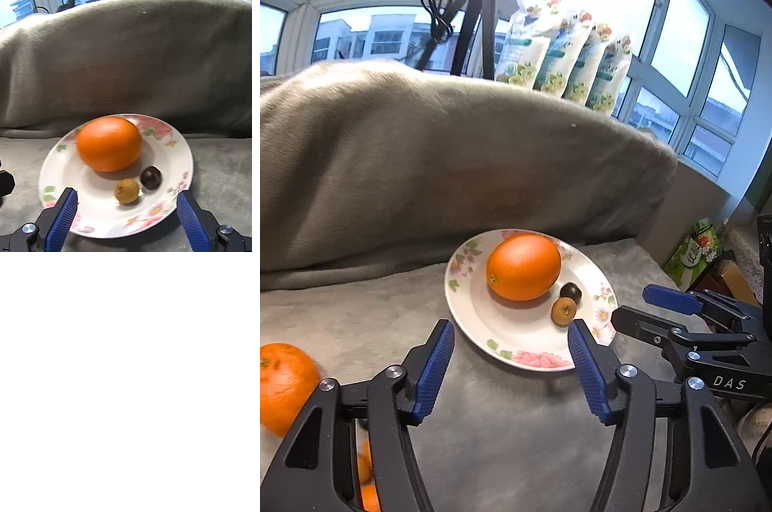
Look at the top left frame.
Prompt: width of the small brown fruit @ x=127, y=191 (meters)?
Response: Maybe 0.026 meters.

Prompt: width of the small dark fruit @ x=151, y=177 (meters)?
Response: Looks like 0.024 meters.

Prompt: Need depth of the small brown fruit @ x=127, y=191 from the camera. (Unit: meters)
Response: Its depth is about 0.183 meters.

